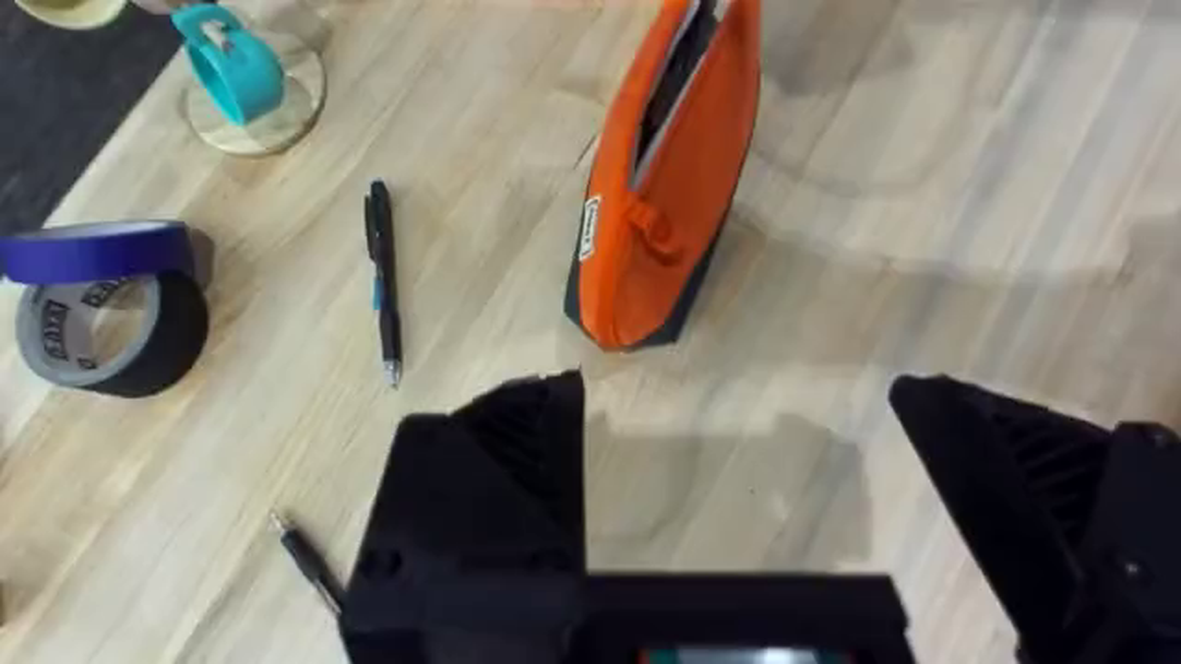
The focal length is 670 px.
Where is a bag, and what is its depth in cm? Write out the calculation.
Position in the image: (668, 176)
Edge pixels: (597, 146), (734, 192)
Apparent size = sqrt((734 - 597)^2 + (192 - 146)^2) = 145 px
Real size ≈ 8.5 cm
Depth = focal length * real size / apparent size = 670 * 8.5 / 145 = 39.3 cm
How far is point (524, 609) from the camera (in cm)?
10.9
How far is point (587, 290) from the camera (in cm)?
39.0
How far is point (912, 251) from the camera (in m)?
0.43
